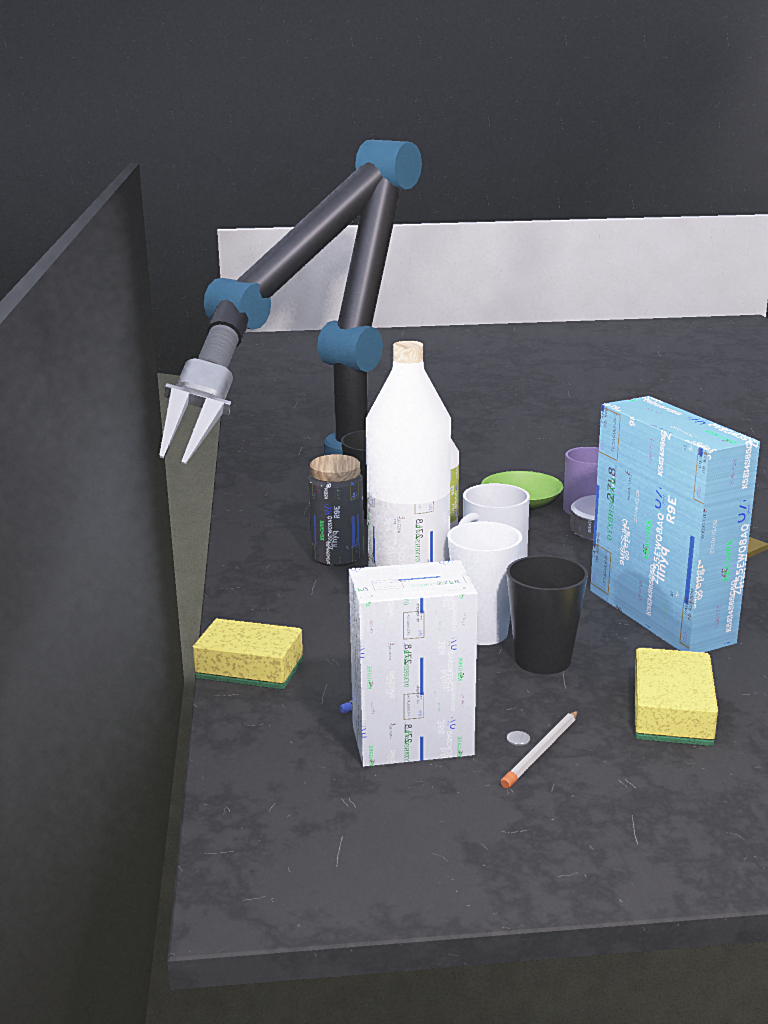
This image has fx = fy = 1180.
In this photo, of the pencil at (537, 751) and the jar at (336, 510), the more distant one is the jar.
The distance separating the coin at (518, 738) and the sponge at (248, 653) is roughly twenty-eight centimetres.
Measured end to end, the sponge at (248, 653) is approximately eleven centimetres.
